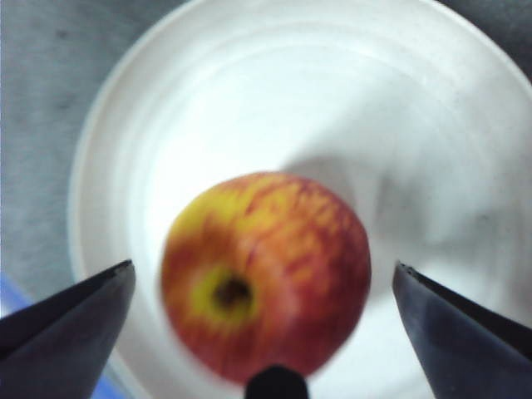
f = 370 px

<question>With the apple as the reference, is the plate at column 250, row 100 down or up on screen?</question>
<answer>up</answer>
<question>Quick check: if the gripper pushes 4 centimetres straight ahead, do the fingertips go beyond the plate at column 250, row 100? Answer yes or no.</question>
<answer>no</answer>
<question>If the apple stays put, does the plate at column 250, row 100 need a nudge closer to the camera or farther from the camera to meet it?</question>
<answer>closer</answer>
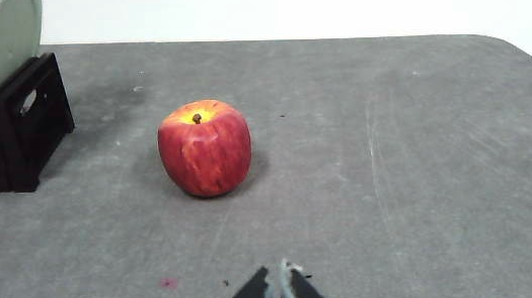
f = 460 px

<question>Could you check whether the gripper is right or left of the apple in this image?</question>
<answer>right</answer>
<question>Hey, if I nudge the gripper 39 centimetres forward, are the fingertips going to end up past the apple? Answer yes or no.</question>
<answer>yes</answer>
